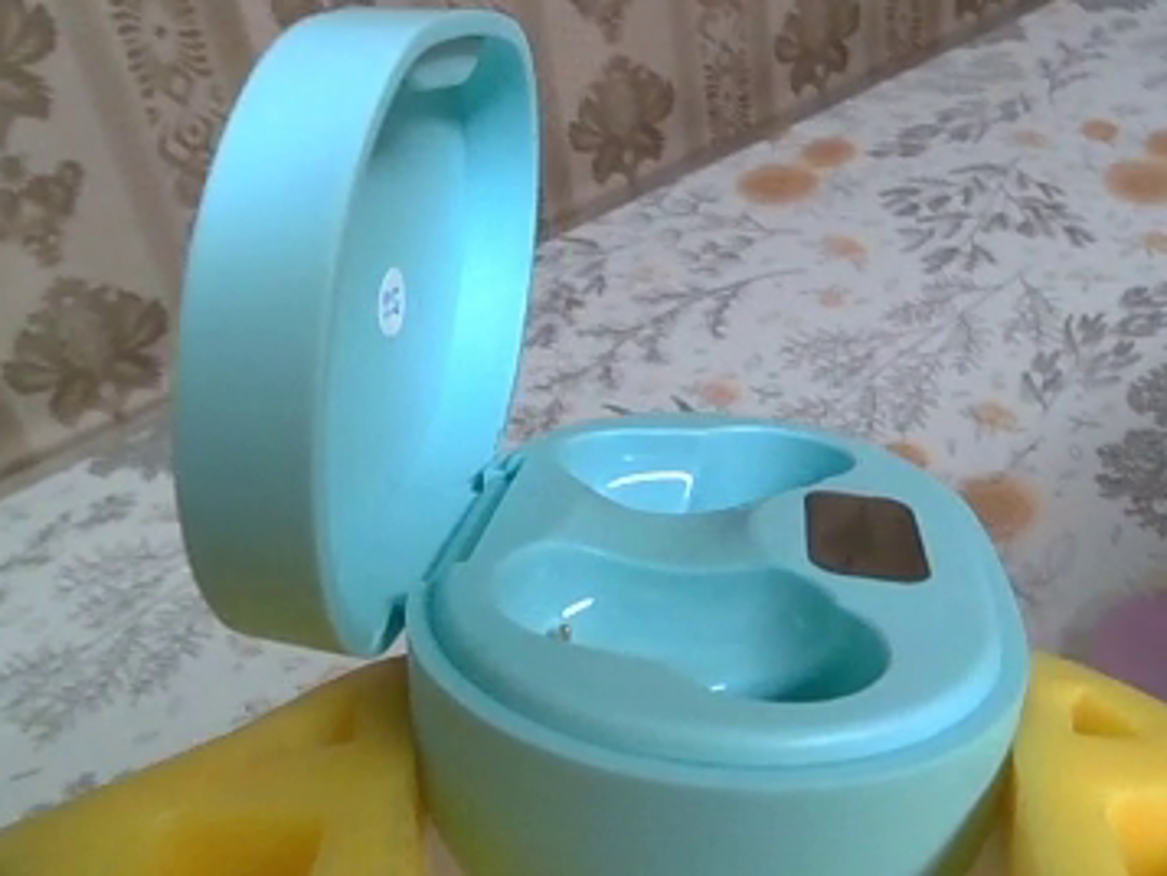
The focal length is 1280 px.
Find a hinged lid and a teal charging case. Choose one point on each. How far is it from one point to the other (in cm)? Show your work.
Hinged lid: at (308, 537), depth: about 6.6 cm
Teal charging case: at (717, 652), depth: about 8.4 cm
Difference in the image plane: about 2.4 cm
Depth difference = 8.4 - 6.6 = 1.8 cm
Straight-line distance = sqrt(difference in the image plane^2 + depth difference^2) = sqrt(2.4^2 + 1.8^2) = 3.0 cm
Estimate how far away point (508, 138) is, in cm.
10.8
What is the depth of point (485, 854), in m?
0.073
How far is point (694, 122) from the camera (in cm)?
71.3
